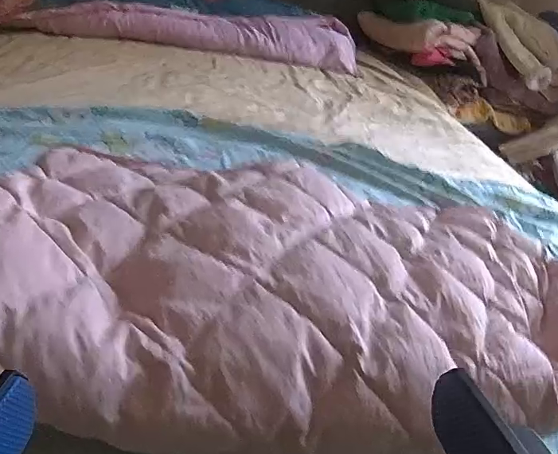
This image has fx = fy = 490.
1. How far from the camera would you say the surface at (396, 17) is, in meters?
1.924 m
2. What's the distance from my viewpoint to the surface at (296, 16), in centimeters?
145.8 cm
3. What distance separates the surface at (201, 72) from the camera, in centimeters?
110.6 cm
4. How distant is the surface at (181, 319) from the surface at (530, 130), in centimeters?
202.5 cm
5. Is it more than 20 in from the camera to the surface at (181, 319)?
no
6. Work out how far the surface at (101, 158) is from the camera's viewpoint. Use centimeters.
43.1 cm
